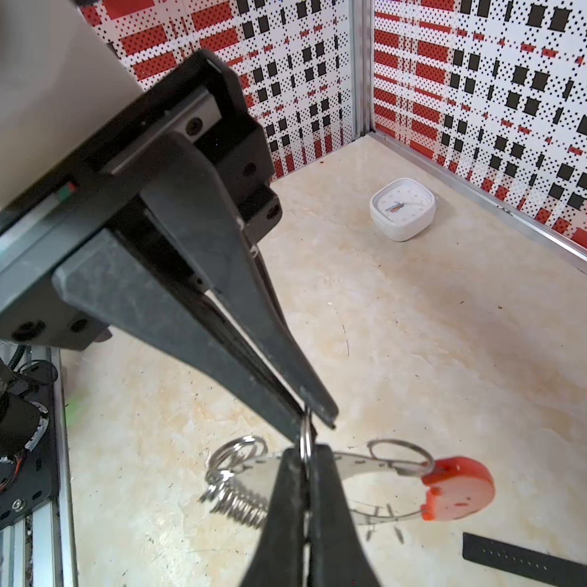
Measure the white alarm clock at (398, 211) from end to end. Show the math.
True span ≈ 9.9 cm
Opposite edges: (377, 226), (429, 191)
Span in the image = √((429 − 377)² + (226 − 191)²) = 63 px
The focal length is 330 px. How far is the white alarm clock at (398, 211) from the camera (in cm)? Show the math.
Depth = focal length × true span / span in the image = 330 × 9.9 / 63 = 51.9 cm
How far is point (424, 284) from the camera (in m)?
0.487
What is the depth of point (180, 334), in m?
0.088
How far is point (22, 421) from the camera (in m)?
0.396
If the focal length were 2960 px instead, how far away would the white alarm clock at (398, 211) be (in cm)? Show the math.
Depth = focal length × true span / span in the image = 2960 × 9.9 / 63 = 465.1 cm
